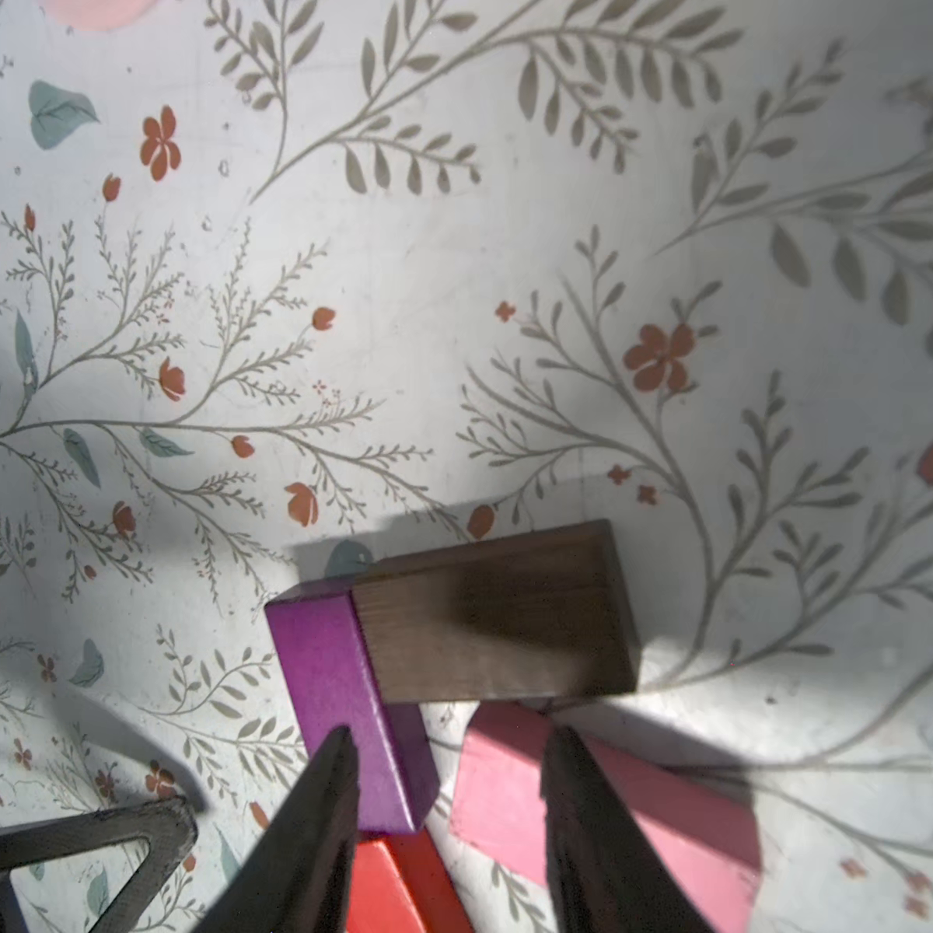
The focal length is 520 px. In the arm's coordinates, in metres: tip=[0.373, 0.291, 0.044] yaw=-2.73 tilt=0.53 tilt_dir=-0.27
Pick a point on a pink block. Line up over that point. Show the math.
Pink block: at (700, 830)
Spot straight below the gripper: (496, 698)
Gap right in the picture ≈ 0.041 m
Gap up in the picture ≈ -0.017 m
Picture right, in the arm's axes = (cos(yaw), sin(yaw)) = (cos(-2.73), sin(-2.73)) = (-0.916, -0.400)
Picture up, in the arm's axes = (-sin(yaw), cos(yaw)) = (0.400, -0.916)
Move = gap right * picture right + gap up * picture up = 0.041 * (-0.916, -0.400) + (-0.017) * (0.400, -0.916) = (-0.044, -0.001) m
Goal = tip + move = (0.373, 0.291) + (-0.044, -0.001) = (0.329, 0.290) m
Length of the move = sqrt((-0.044)^2 + (-0.001)^2) = 0.044 m
Already lined up (within 0.02 m)? 0.044 >= 0.02, so no
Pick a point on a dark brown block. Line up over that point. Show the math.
Dark brown block: at (487, 620)
Spot straight below the gripper: (496, 698)
Gap right in the picture ≈ -0.002 m
Gap up in the picture ≈ 0.017 m
Picture right, in the arm's axes = (cos(yaw), sin(yaw)) = (cos(-2.73), sin(-2.73)) = (-0.916, -0.400)
Picture up, in the arm's axes = (-sin(yaw), cos(yaw)) = (0.400, -0.916)
Move = gap right * picture right + gap up * picture up = -0.002 * (-0.916, -0.400) + 0.017 * (0.400, -0.916) = (0.009, -0.015) m
Goal = tip + move = (0.373, 0.291) + (0.009, -0.015) = (0.382, 0.276) m
Length of the move = sqrt(0.009^2 + (-0.015)^2) = 0.017 m
Already lined up (within 0.02 m)? 0.017 < 0.02, so yes
